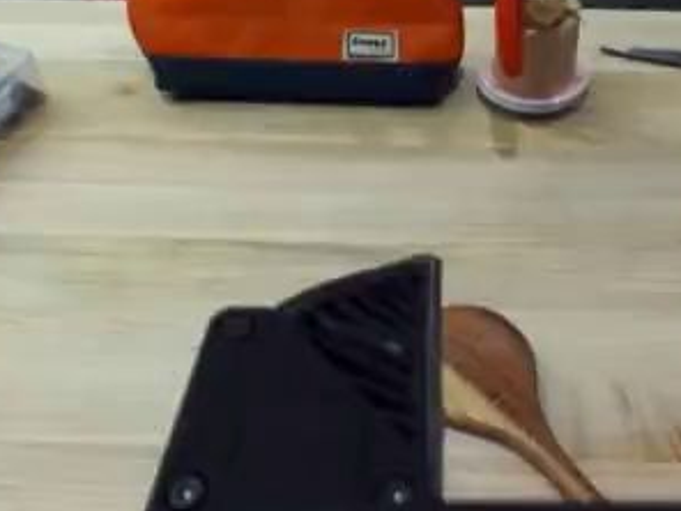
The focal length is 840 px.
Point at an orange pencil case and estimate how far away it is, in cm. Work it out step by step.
Position in the image: (297, 19)
Opposite edges: (126, 19), (462, 26)
Apparent size = sqrt((462 - 126)**2 + (26 - 19)**2) = 336 px
Physical size ~ 23.4 cm
Distance from the camera = focal length * physical size / apparent size = 840 * 23.4 / 336 = 58.5 cm
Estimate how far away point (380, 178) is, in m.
0.55
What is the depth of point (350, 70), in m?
0.59
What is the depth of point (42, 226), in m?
0.52
